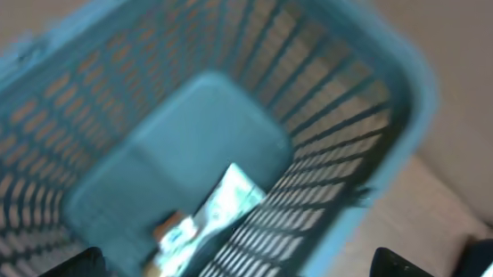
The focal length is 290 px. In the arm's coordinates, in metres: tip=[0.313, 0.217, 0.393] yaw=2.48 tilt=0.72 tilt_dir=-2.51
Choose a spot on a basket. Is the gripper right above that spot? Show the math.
Basket: at (171, 88)
Spot straight below the gripper: (177, 236)
Error right in the image ≈ -0.020 m
Error up in the image ≈ 0.230 m
Image right, in the arm's axes = (cos(yaw), sin(yaw)) = (cos(2.48), sin(2.48)) = (-0.789, 0.614)
Image up, in the arm's axes = (-sin(yaw), cos(yaw)) = (-0.614, -0.789)
Move = error right × image right + error up × image up = -0.020 × (-0.789, 0.614) + 0.230 × (-0.614, -0.789) = (-0.125, -0.194) m
Target = tip + move = (0.313, 0.217) + (-0.125, -0.194) = (0.188, 0.023) m
Length of the move = √((-0.125)² + (-0.194)²) = 0.231 m
Lined up (within 0.02 m)? 0.231 ≥ 0.02, so no
